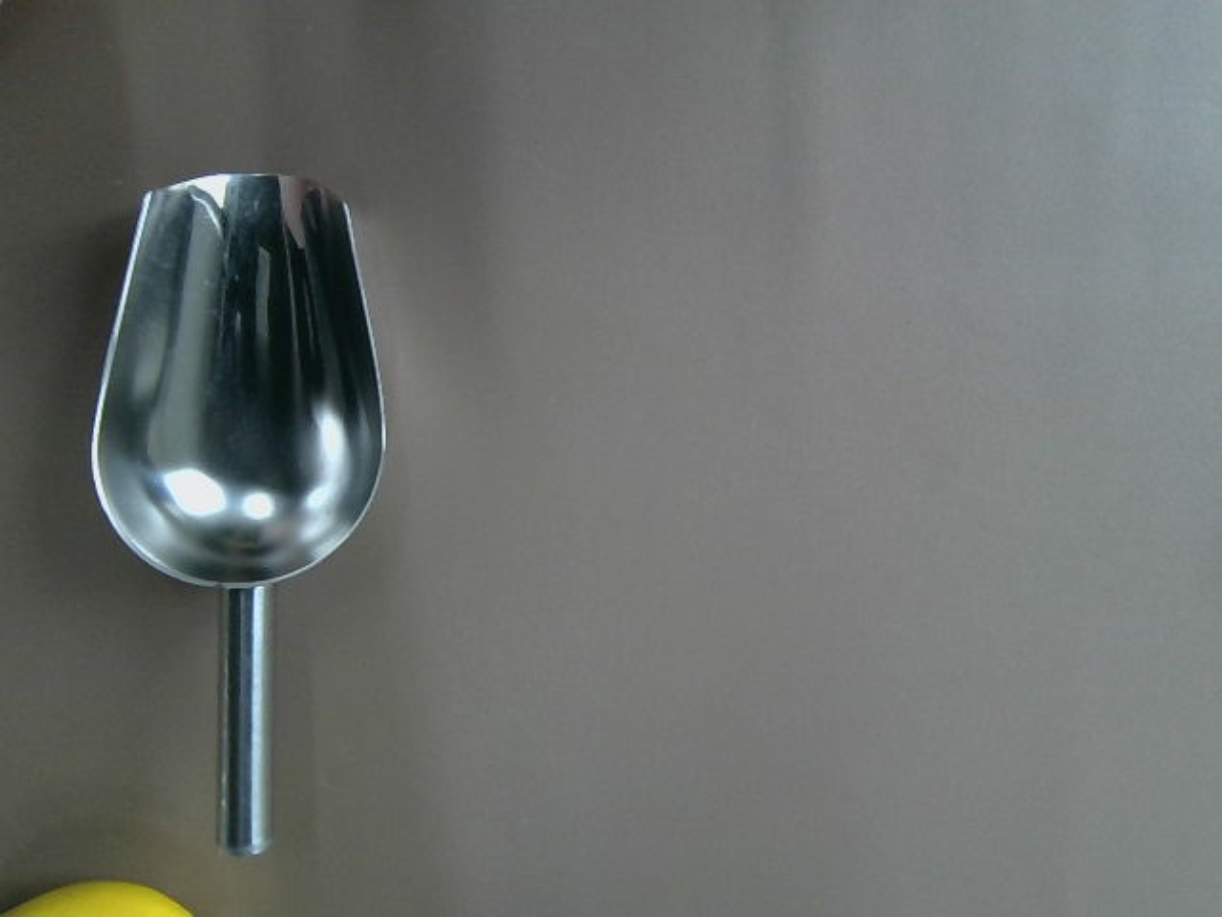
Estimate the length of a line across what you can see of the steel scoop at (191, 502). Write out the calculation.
Actual size: about 8.6 cm
Edge pixels: (97, 485), (352, 531)
Apparent size = sqrt((352 - 97)^2 + (531 - 485)^2) = 259 px
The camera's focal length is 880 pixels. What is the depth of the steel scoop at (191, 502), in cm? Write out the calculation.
Depth = focal length * actual size / apparent size = 880 * 8.6 / 259 = 29.2 cm
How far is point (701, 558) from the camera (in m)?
0.37
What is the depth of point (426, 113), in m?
0.33
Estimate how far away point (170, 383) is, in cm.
31.1
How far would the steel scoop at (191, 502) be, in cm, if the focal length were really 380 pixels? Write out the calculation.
Depth = focal length * actual size / apparent size = 380 * 8.6 / 259 = 12.6 cm
